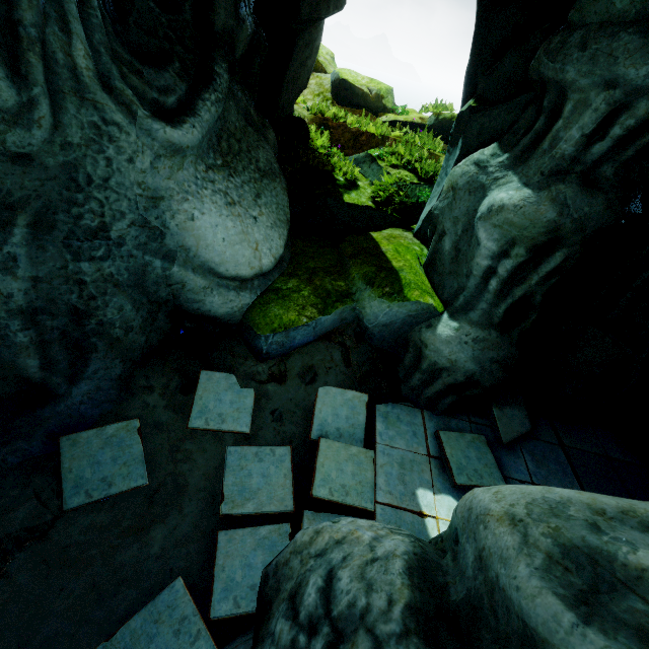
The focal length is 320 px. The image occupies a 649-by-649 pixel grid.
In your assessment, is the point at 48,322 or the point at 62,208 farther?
the point at 48,322

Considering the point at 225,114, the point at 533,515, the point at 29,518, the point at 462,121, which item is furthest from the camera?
the point at 462,121

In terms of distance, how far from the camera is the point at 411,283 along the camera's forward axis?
4.61m

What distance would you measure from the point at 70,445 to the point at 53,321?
139cm

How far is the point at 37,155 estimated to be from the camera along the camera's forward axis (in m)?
2.64

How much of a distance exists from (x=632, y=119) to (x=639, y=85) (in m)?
0.27

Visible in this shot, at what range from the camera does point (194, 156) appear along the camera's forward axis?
11.9 feet

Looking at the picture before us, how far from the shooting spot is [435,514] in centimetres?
398

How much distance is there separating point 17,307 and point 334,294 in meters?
3.47

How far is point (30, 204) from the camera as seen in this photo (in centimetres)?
284

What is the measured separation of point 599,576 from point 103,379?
4521mm

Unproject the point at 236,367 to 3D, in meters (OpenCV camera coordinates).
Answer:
(-1.24, 0.61, 4.57)

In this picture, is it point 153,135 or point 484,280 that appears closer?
point 153,135

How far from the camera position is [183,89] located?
3.57 m

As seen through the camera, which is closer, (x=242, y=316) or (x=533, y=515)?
(x=533, y=515)

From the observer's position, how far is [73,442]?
11.9 feet

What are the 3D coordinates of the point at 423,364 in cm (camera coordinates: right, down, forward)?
(148, 60, 487)

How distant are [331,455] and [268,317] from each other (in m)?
1.98

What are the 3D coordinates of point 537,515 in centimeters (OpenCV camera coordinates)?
(81, 73, 124)

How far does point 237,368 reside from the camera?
4574mm

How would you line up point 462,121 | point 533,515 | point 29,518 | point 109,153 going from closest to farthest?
point 533,515
point 109,153
point 29,518
point 462,121

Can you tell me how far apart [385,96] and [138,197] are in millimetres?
10421

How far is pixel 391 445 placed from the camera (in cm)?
459
